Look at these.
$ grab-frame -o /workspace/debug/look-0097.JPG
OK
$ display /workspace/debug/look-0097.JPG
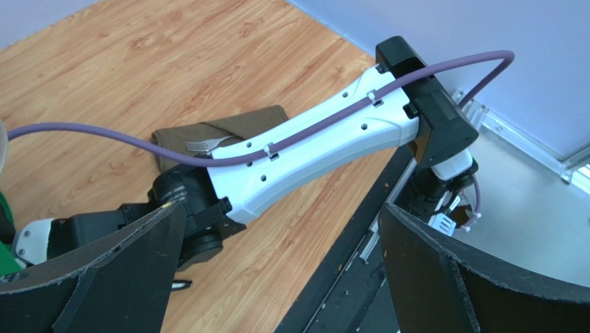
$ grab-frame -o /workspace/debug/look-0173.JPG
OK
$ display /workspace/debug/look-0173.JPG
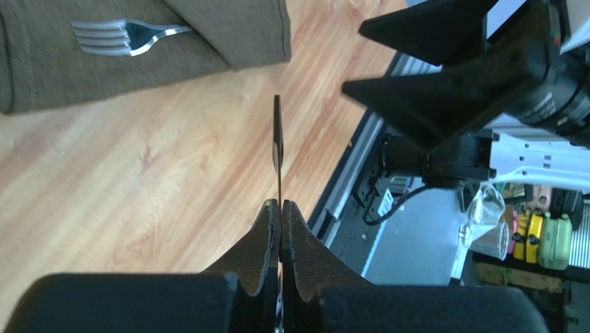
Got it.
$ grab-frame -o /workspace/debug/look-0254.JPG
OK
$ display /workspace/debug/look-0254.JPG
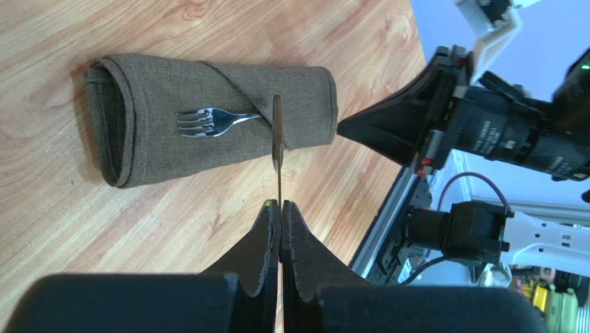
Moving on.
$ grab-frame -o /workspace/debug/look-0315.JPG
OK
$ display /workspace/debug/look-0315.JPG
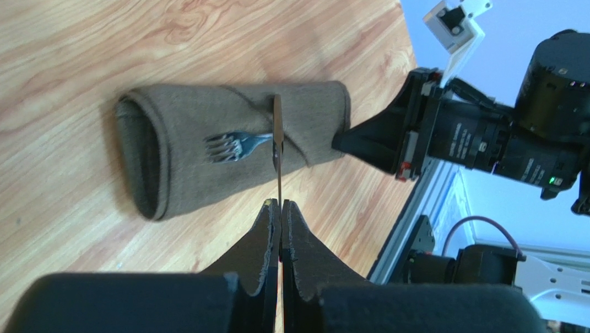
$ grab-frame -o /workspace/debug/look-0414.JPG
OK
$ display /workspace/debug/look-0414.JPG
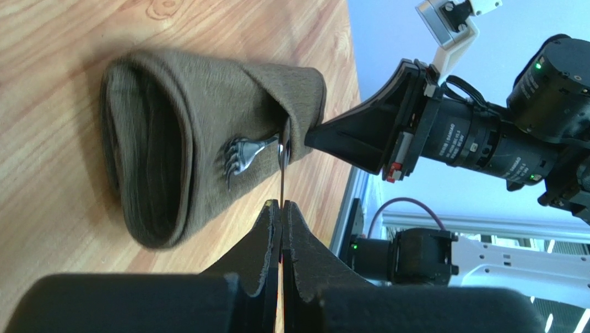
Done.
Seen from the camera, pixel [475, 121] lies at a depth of 29.9 cm.
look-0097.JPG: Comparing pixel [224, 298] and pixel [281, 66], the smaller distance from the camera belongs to pixel [224, 298].
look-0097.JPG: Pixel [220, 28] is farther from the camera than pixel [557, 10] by 15.7 cm.
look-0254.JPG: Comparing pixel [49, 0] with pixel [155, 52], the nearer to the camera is pixel [49, 0].
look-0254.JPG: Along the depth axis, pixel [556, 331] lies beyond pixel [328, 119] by 286.2 cm.
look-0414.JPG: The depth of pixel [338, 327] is 3.1 cm.
